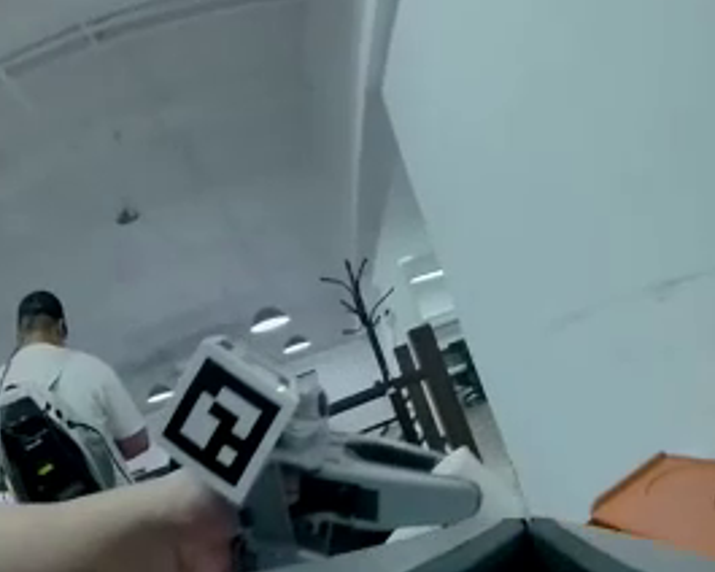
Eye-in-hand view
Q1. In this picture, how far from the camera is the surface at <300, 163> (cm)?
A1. About 433.4cm.

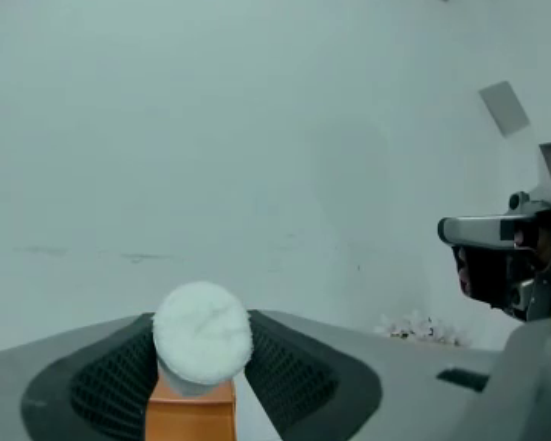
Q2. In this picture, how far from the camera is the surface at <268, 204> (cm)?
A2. About 57.7cm.

